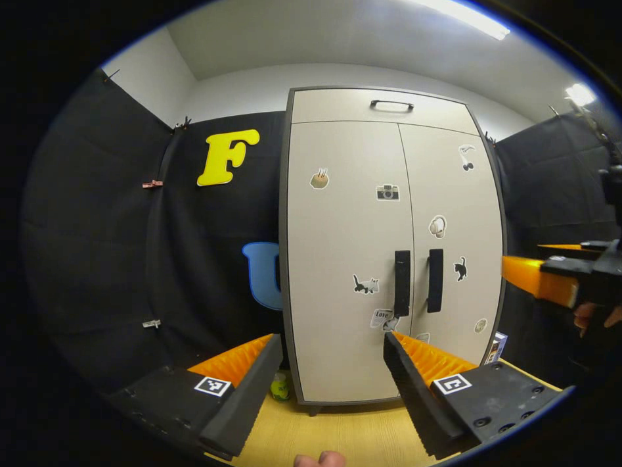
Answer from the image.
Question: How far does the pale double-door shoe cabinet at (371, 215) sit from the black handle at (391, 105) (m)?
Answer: Somewhere around 0.353m.

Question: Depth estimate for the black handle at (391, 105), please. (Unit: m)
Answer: 0.425m, roughly.

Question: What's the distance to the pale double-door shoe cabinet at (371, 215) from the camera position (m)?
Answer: About 0.405m.

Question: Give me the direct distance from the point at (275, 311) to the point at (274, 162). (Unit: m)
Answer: Just about 0.718m.

